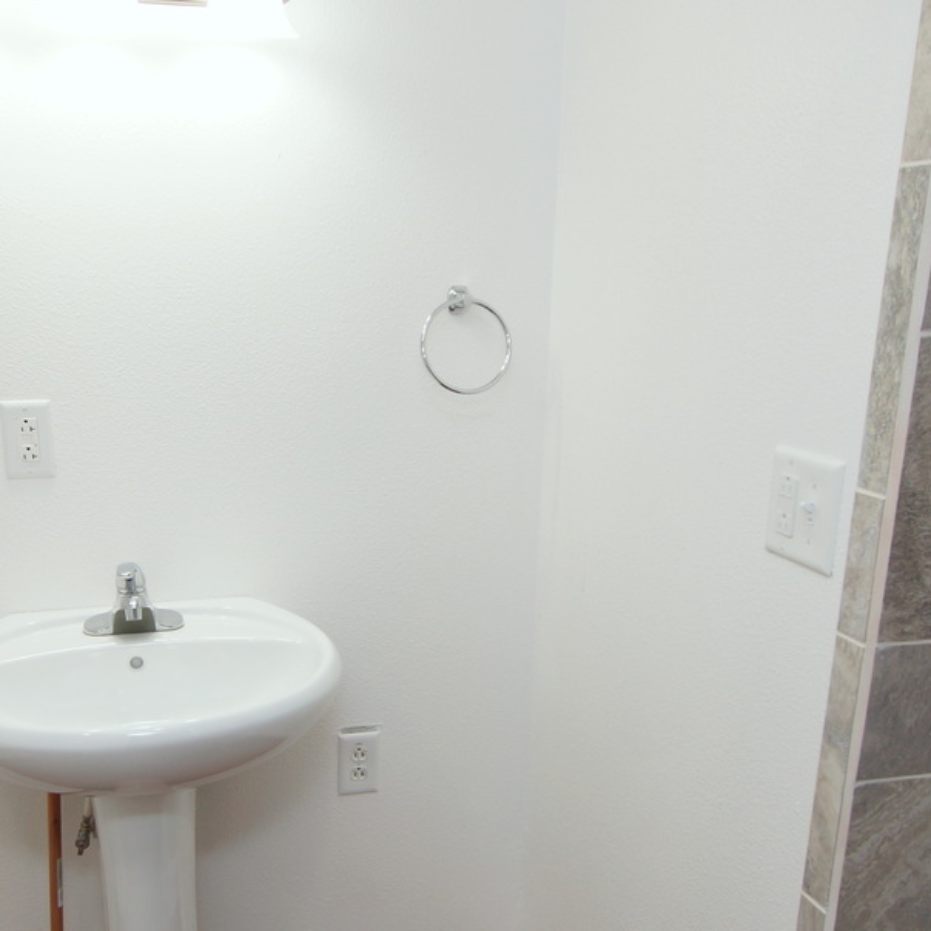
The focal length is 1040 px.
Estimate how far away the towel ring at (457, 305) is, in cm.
174.0
